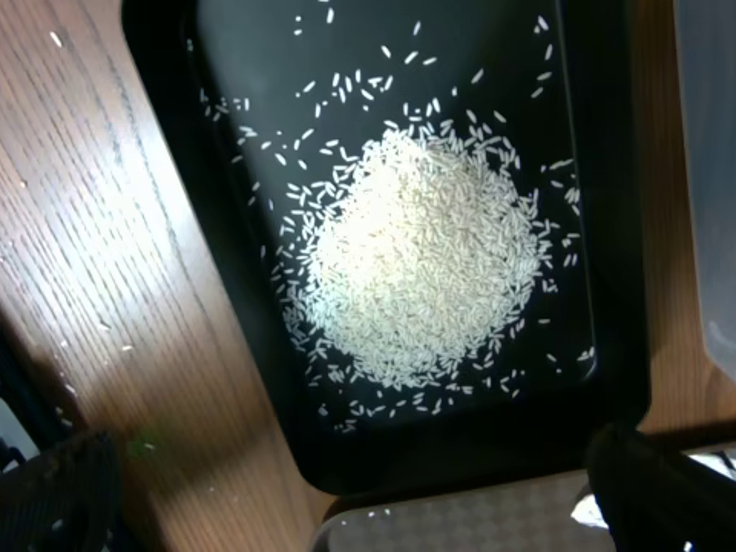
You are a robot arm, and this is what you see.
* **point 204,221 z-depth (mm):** 239
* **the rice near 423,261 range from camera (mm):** 265
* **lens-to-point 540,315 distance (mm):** 279
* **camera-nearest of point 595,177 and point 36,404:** point 595,177
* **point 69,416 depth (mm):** 306
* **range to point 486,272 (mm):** 268
